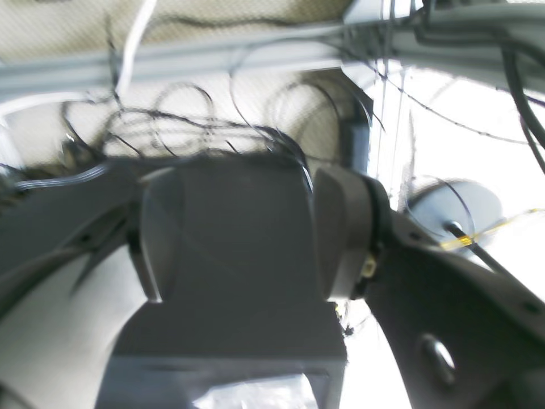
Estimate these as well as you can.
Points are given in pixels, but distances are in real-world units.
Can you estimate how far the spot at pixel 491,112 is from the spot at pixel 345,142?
26.8 cm
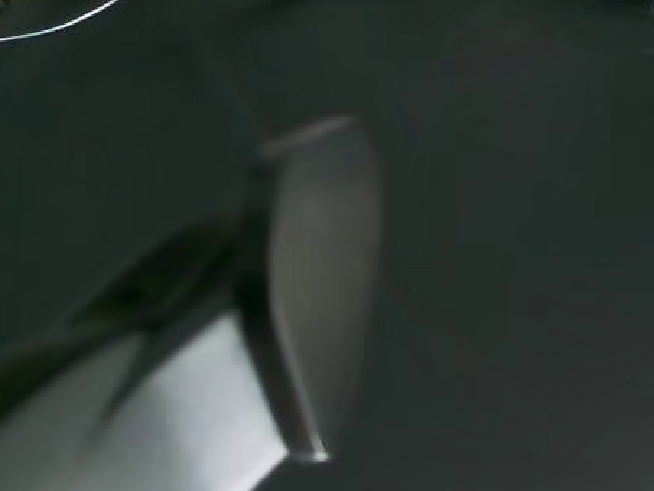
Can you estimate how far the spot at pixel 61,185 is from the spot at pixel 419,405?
23.0 cm
